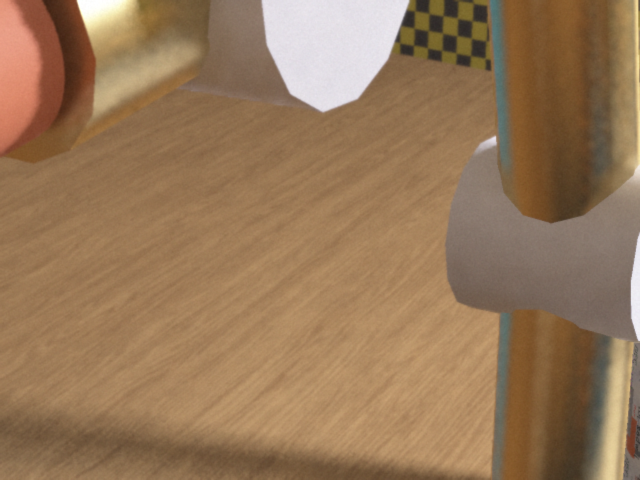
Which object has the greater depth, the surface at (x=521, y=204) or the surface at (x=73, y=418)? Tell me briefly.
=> The surface at (x=73, y=418) sits farther back.
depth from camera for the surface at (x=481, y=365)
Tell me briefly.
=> Estimated at 271.3 cm.
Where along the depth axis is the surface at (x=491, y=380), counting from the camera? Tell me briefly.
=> Approximately 265.8 cm.
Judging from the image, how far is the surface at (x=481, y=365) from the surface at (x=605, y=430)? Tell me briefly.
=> Approximately 203.5 cm.
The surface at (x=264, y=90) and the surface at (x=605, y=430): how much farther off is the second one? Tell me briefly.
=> About 31.0 cm further away.
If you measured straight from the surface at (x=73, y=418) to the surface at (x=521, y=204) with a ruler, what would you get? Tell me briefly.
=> My estimate is 191.1 cm.
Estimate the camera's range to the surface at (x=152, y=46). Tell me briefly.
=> 35.2 cm or so.
